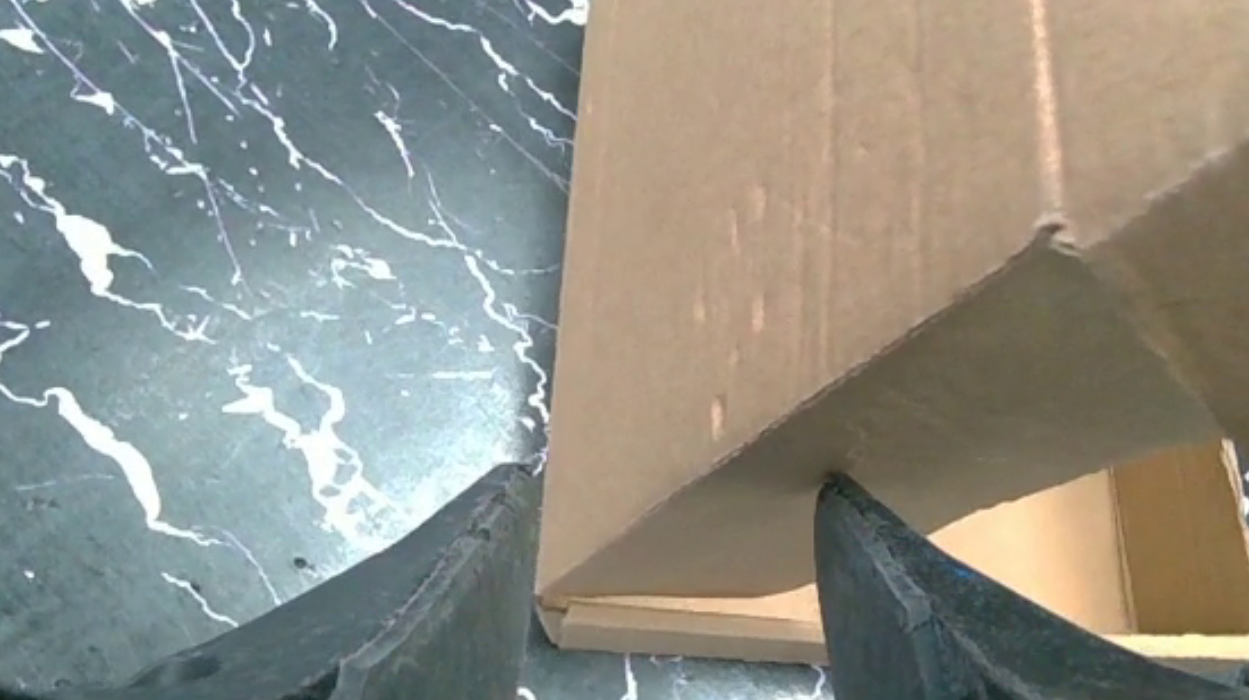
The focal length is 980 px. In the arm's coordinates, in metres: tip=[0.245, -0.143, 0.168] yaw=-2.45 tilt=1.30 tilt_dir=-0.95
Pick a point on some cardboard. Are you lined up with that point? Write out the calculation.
Cardboard: at (1123, 146)
Spot straight below the gripper: (646, 516)
Gap right in the picture ≈ 0.020 m
Gap up in the picture ≈ 0.007 m
Picture right, in the arm's axes = (cos(yaw), sin(yaw)) = (cos(-2.45), sin(-2.45)) = (-0.770, -0.638)
Picture up, in the arm's axes = (-sin(yaw), cos(yaw)) = (0.638, -0.770)
Move = gap right × picture right + gap up × picture up = 0.020 × (-0.770, -0.638) + 0.007 × (0.638, -0.770) = (-0.011, -0.018) m
Target = tip + move = (0.245, -0.143) + (-0.011, -0.018) = (0.234, -0.161) m
Length of the move = √((-0.011)² + (-0.018)²) = 0.021 m
Lined up (within 0.02 m)? 0.021 ≥ 0.02, so no
